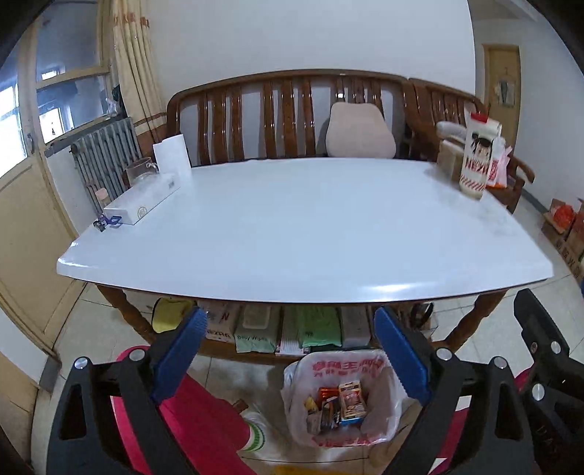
I'm trying to figure out if the white glossy tabletop located at 300,226 or the upright white roll located at 171,155 is closer to the camera. Which? Use a full sentence. Measured from the camera, the closer of the white glossy tabletop located at 300,226 and the upright white roll located at 171,155 is the white glossy tabletop.
If I'm looking through this camera, how far away is the trash bag located at 388,414? [cm] Use a full sentence. The depth of the trash bag located at 388,414 is 32.9 cm.
What's the camera depth reading for the long white box located at 145,202? [cm] Use a full sentence. The distance from the camera to the long white box located at 145,202 is 42.5 cm.
Looking at this photo, is point 242,169 farther from the camera than point 301,417? Yes or no? Yes.
Point 140,252 is how far from the camera? [cm] Tell me briefly. The camera sees point 140,252 at a depth of 32.4 cm.
Could you estimate how far the small blue clip located at 109,222 is from the camera? [cm] Use a full sentence. From the lens, the small blue clip located at 109,222 is about 40.0 cm away.
What distance is point 423,179 from the camera at? [cm] Tell me briefly. Along the camera's viewing axis, point 423,179 is 47.1 cm out.
